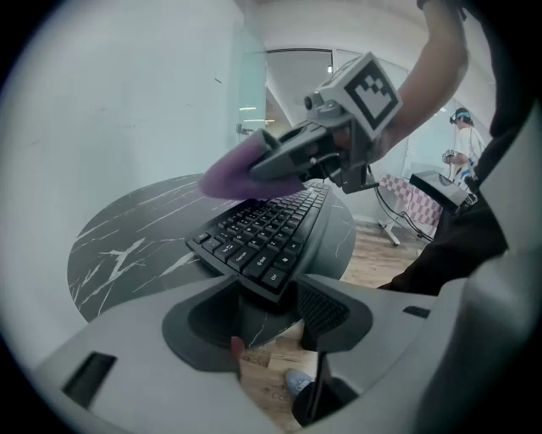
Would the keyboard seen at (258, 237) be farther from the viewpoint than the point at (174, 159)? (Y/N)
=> N
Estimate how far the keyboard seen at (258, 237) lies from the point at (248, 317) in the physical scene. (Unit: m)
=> 0.085 m
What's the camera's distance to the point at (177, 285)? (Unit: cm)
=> 10.5 cm
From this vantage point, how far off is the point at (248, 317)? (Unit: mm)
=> 89 mm
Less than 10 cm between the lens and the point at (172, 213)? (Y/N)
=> N
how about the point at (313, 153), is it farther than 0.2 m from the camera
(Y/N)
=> N
